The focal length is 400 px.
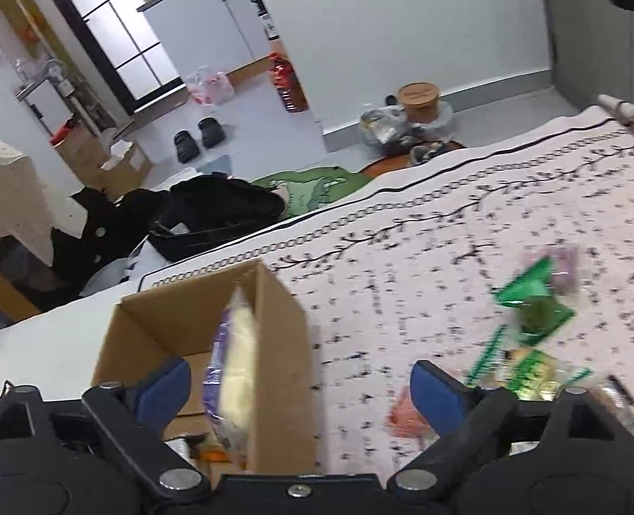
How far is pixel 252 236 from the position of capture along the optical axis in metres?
0.487

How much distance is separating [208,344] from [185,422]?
3.16 inches

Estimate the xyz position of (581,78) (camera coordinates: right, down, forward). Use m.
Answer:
(0.887, -0.599, 1.022)

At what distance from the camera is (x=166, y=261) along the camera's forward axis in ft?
3.552

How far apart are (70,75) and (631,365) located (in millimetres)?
3337

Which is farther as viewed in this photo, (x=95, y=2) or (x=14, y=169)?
(x=95, y=2)

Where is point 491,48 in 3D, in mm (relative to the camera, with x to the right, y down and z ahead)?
(610, -722, 1156)

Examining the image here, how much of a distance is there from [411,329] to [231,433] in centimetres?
16.5

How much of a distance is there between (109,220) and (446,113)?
123.3 centimetres

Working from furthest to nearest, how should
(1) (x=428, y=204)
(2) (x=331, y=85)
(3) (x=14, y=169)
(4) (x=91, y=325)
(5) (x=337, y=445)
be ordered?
(2) (x=331, y=85) > (3) (x=14, y=169) > (4) (x=91, y=325) > (1) (x=428, y=204) > (5) (x=337, y=445)

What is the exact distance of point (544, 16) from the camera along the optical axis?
1.044 metres

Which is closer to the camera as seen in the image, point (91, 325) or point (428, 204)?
point (428, 204)

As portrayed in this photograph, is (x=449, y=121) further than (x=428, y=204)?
Yes

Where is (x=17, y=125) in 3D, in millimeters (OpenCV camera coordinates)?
(-1246, -567, 1267)

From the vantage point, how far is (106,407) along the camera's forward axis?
0.076m

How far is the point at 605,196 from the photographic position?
311 mm

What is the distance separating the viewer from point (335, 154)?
1.386 meters

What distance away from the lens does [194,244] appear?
1.017 m

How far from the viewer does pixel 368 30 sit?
1123 mm

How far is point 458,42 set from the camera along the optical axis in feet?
3.765

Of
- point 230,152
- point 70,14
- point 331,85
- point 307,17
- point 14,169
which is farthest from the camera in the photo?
point 70,14

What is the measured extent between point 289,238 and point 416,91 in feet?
3.128

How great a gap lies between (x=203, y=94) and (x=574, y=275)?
7.538ft
